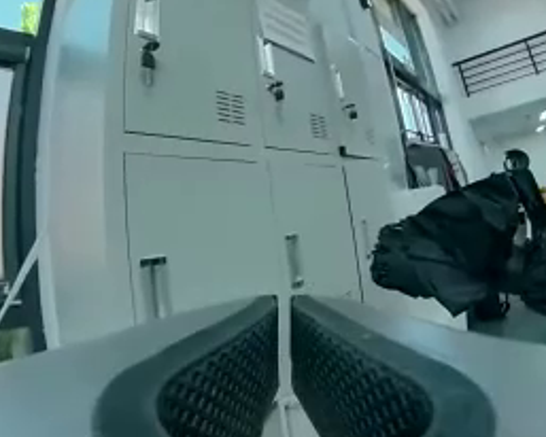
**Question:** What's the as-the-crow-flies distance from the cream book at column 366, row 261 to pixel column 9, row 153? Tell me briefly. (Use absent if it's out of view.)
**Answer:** absent

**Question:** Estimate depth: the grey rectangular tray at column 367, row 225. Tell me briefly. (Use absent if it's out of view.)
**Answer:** absent

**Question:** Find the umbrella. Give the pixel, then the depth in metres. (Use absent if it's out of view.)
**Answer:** column 459, row 242, 0.309 m

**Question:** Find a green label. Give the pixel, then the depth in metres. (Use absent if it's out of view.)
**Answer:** absent

